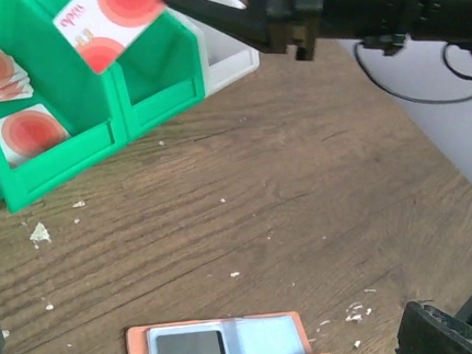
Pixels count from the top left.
green bin pixel - (57, 179)
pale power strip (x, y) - Not in this picture
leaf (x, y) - Can't see any leaf
